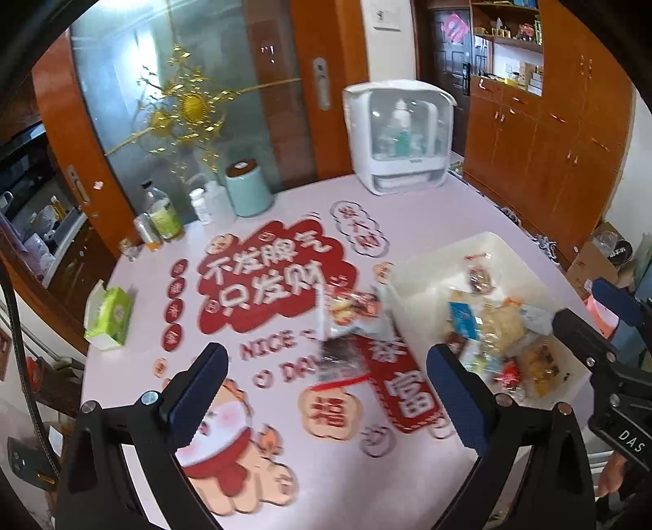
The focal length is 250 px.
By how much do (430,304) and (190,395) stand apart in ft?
1.286

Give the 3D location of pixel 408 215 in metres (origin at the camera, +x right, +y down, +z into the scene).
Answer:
(0.202, -0.147, 0.566)

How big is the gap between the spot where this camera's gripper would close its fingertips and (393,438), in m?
0.244

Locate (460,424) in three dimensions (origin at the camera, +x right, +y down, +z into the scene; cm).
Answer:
(5.0, 5.5, 7.1)

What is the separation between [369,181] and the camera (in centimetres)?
59.5

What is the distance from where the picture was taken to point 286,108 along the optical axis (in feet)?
1.869

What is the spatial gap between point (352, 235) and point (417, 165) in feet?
0.851

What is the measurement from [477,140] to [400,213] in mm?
1843

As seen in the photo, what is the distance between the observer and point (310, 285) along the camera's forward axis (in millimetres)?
460

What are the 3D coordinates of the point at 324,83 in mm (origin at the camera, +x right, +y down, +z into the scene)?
(0, -514, 524)

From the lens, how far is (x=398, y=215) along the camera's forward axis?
0.569 meters

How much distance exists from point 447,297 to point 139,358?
1.961ft

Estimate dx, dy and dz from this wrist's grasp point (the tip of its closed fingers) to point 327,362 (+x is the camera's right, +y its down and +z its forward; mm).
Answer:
(5, 91, 222)

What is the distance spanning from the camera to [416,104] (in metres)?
0.484

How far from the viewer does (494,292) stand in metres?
0.387

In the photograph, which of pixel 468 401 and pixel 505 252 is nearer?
pixel 468 401

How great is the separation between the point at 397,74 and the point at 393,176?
0.336 metres

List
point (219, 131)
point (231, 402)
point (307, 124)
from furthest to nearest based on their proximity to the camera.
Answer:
point (307, 124) → point (219, 131) → point (231, 402)

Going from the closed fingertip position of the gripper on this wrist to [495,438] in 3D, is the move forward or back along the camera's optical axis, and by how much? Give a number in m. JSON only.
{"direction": "back", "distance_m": 0.082}

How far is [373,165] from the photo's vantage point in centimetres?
54.9

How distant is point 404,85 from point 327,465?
0.736m

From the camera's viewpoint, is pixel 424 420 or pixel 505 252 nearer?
pixel 424 420

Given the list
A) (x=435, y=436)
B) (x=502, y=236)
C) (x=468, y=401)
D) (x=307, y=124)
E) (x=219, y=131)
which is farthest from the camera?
(x=307, y=124)

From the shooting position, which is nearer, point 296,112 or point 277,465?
point 277,465

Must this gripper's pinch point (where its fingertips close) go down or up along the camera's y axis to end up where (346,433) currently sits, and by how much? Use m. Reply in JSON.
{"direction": "down", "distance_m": 0.173}

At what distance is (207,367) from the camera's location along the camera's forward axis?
0.089 metres

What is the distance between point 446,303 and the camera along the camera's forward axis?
376 millimetres
